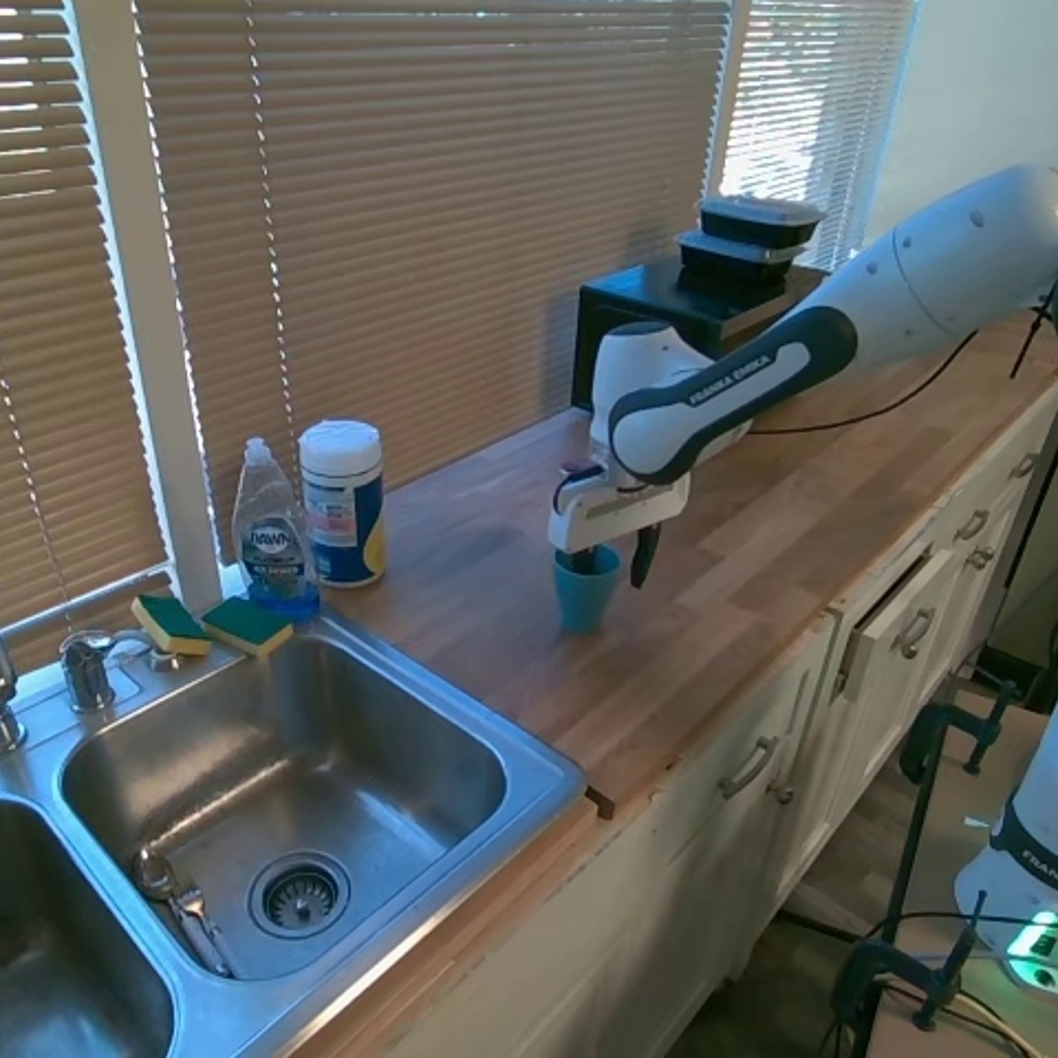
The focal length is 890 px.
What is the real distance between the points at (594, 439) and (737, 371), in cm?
24.6
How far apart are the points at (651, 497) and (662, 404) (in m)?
0.242
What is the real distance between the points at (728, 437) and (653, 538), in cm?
23.3
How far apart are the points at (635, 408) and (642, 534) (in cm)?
28.9
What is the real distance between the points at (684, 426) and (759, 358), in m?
0.093
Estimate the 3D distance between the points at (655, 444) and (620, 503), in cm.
20.0
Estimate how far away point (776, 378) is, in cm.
77.5
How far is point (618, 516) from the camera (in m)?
1.053
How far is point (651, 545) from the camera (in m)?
1.118
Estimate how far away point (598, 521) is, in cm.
103.8
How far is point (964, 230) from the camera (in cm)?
67.6
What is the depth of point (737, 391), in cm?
79.9
